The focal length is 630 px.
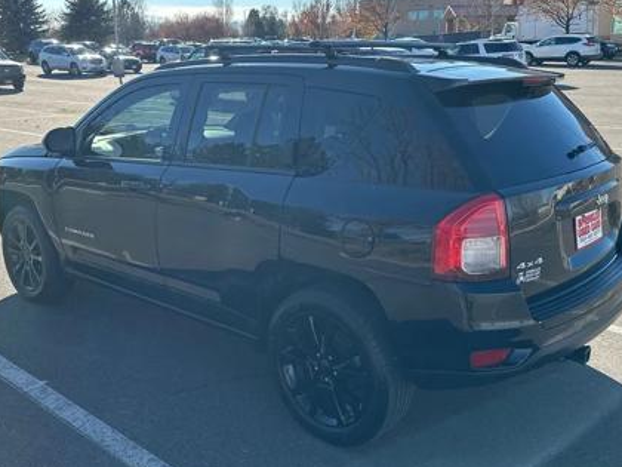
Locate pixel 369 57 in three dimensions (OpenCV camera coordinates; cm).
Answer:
(30, -91, 324)

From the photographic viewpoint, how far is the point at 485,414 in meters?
3.46

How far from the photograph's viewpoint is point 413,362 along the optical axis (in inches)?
112

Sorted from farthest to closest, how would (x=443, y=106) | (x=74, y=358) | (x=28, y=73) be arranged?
1. (x=28, y=73)
2. (x=74, y=358)
3. (x=443, y=106)

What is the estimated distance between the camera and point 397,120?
2852 mm

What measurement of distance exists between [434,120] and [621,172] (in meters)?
1.44

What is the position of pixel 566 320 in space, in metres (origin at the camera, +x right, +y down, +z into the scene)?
(1.15, 0.39, 2.89)

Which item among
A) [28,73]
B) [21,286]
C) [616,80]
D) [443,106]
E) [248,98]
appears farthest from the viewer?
[28,73]

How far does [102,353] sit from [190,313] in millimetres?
793

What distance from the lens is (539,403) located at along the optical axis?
3.54 metres

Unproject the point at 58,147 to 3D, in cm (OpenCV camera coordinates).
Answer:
(-170, -58, 422)

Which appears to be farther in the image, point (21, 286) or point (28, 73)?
point (28, 73)

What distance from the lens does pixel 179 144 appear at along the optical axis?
369 centimetres

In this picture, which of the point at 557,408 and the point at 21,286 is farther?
the point at 21,286

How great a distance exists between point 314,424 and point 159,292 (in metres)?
1.31

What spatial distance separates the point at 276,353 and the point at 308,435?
438 mm

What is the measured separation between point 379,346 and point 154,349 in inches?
74.5

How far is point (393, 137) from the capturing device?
2846 mm

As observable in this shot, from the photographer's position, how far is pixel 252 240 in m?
3.27

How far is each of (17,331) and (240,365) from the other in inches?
66.1

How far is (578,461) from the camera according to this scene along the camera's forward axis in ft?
9.99

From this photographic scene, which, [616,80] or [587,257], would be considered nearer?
[587,257]

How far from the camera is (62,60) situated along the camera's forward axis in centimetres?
3602
